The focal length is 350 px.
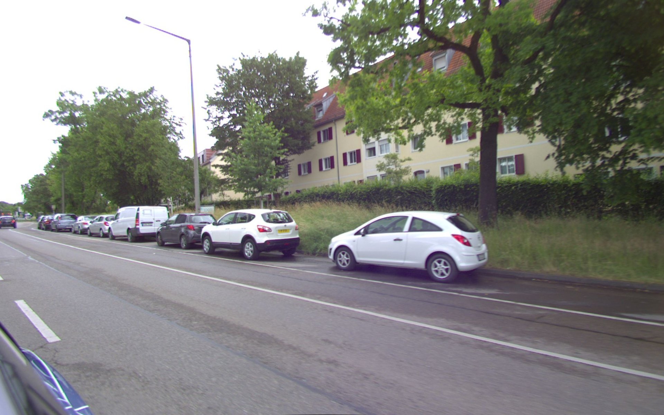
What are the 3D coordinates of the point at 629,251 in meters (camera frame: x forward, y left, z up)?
(7.57, -6.64, -0.97)

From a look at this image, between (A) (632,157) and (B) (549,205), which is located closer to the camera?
(A) (632,157)

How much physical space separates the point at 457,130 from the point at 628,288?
607 centimetres

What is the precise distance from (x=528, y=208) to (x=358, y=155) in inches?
708

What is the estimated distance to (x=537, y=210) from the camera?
1636 cm

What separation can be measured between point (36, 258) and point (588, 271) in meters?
17.5

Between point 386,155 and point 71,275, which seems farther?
point 386,155

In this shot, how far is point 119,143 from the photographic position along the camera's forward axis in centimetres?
3092

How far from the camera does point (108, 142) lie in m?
30.9

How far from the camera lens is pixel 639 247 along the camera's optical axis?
7.93 meters

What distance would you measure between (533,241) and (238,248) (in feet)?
27.7

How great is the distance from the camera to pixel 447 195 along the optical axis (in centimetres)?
1919

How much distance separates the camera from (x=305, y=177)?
38539mm

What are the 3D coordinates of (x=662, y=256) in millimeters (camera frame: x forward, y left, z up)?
(7383, -7169, -1035)

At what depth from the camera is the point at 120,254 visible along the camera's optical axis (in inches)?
544

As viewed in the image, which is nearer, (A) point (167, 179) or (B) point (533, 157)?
(B) point (533, 157)

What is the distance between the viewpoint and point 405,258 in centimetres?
763

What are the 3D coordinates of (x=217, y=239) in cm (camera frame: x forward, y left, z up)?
(1198, 380, -113)

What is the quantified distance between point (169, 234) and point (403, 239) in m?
11.5

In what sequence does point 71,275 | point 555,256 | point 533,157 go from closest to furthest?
point 555,256
point 71,275
point 533,157

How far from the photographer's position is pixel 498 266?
8.33m

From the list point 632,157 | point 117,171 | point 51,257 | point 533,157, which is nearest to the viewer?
point 632,157

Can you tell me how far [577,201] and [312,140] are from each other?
2623 centimetres
